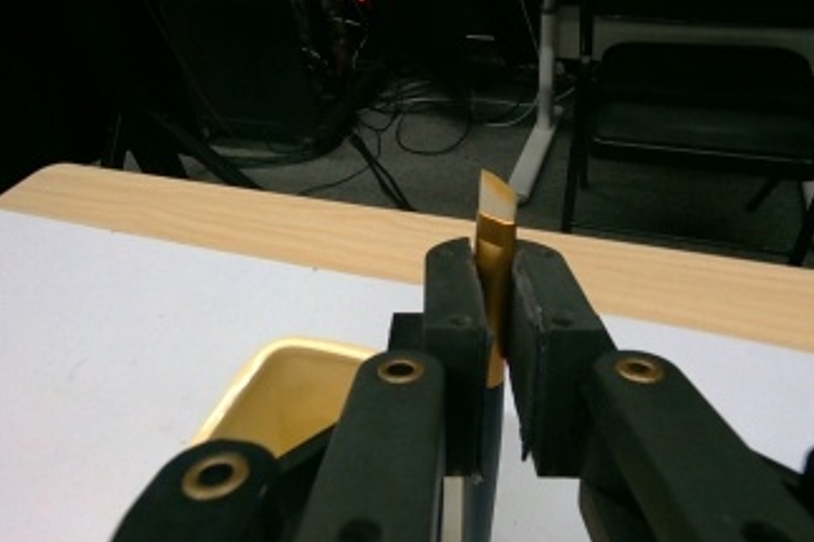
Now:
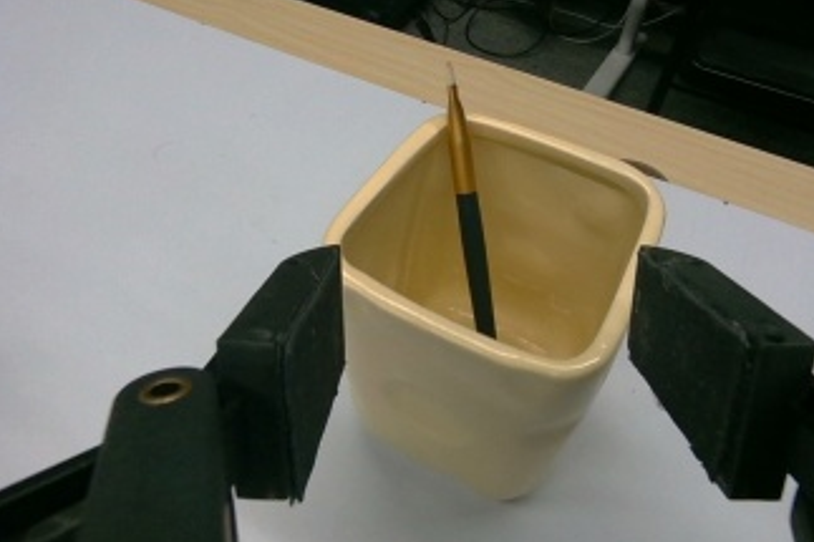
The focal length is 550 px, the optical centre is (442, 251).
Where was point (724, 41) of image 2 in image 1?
[615, 115]
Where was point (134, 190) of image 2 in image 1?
[51, 418]
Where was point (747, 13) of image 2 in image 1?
[631, 85]
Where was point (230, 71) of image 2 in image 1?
[138, 275]
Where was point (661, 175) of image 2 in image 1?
hidden
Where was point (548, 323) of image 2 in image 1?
hidden
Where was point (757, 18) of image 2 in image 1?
[640, 88]
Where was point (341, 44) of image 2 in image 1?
[243, 219]
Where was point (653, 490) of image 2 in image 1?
out of view
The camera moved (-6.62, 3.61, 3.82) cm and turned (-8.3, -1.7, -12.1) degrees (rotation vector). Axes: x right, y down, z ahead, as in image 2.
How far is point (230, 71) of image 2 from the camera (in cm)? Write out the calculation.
In image 1: (138, 275)
Lens distortion: small
With the camera's turn undone = (138, 275) rotated by (8.3, 1.7, 12.1) degrees = (165, 133)
Shift in x = 165 − 230 = -65 px
Pixels from centre = 165 − 442 = -277 px
Depth = (focal length × move right − pixels from centre × move ahead) / shift = (550 × (-6.62) − (-277) × 3.82) / (-65) = (-3641 − (-1058.14)) / (-65) = -2582.86 / (-65) = 39.7 cm
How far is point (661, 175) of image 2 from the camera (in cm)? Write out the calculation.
In image 1: hidden, so can't triangulate
Depth by eye ≈ 37.2 cm
